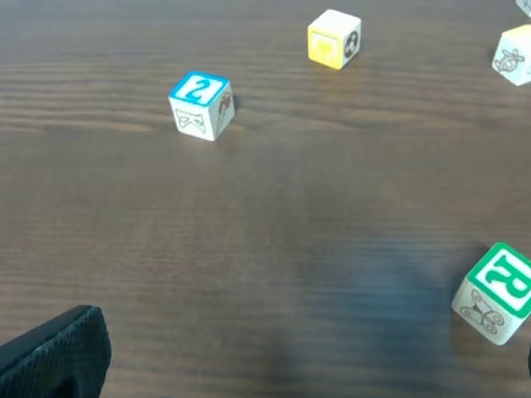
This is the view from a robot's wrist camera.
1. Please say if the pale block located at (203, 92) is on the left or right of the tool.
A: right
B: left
B
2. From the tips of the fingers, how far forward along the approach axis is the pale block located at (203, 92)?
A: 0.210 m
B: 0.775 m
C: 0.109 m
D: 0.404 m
A
